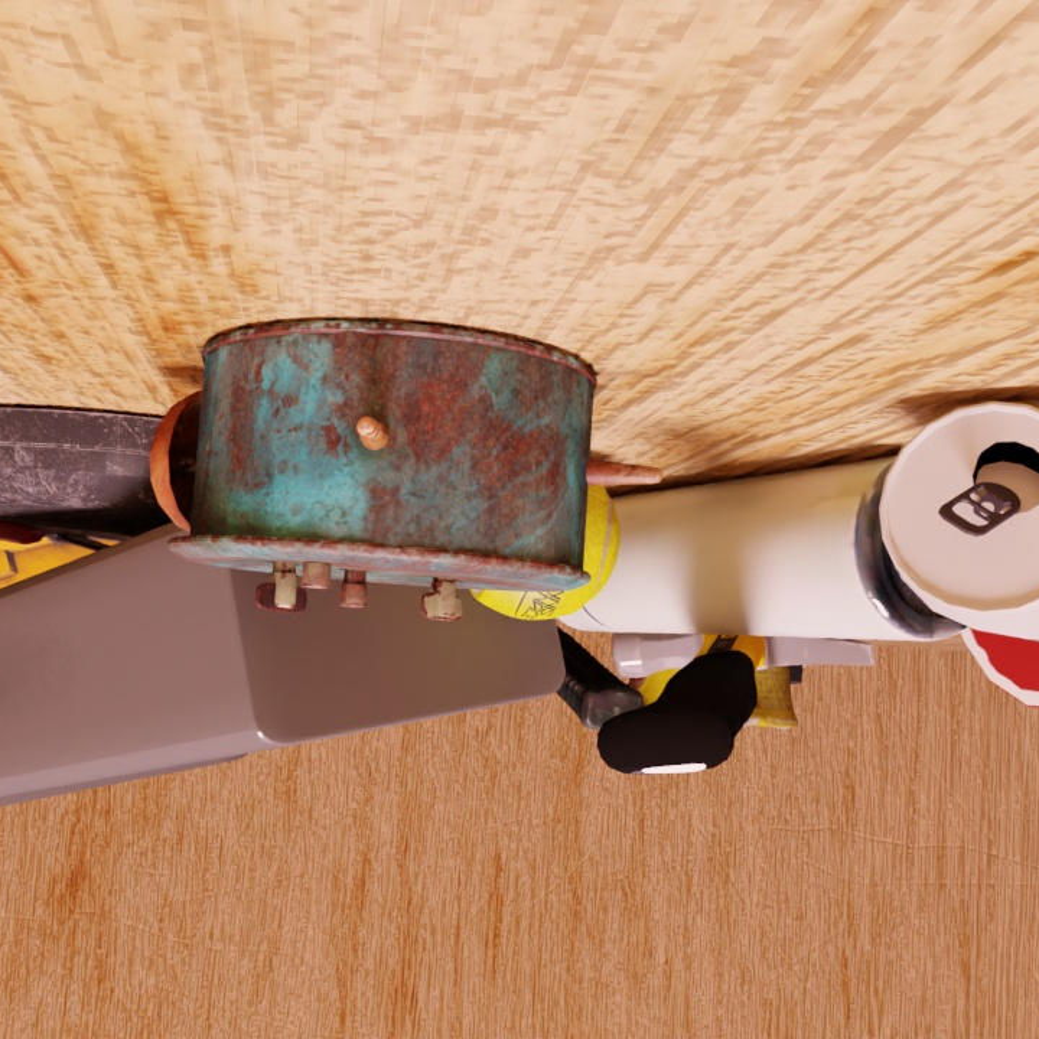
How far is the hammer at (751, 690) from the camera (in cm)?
54.1
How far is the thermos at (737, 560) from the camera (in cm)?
55.5
